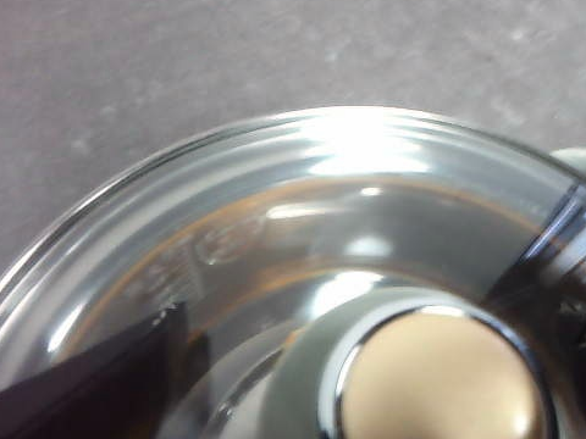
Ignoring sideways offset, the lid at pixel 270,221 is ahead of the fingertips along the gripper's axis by 7 cm.
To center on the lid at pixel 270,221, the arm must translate left.
